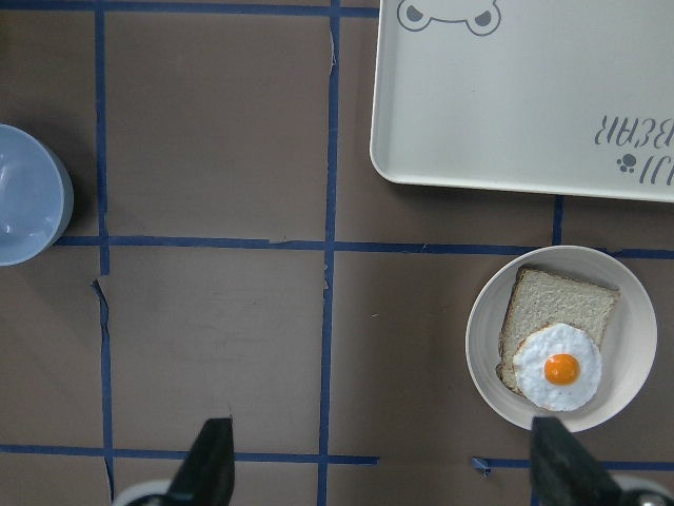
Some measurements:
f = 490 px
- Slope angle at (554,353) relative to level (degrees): 15
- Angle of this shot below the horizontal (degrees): 84
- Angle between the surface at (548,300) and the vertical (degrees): 86
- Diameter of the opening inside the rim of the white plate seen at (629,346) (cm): 18.6
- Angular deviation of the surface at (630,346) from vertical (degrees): 49
